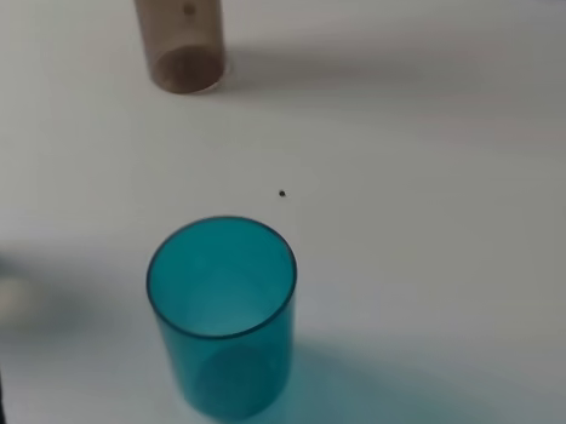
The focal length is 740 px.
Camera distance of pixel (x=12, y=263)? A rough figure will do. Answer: about 18 inches
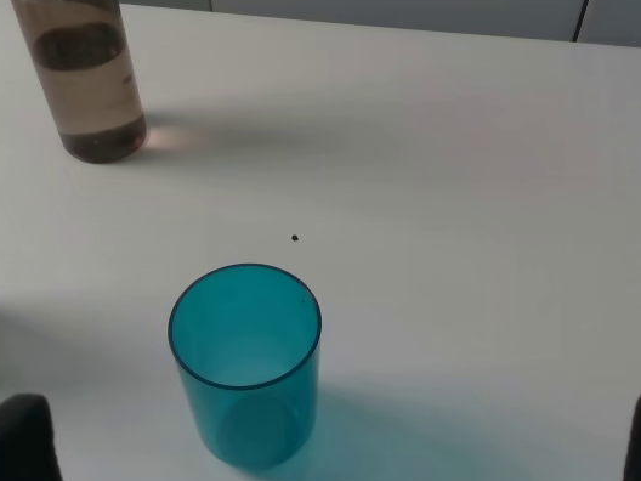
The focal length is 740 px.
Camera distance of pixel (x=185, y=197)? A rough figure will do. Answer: about 21 inches
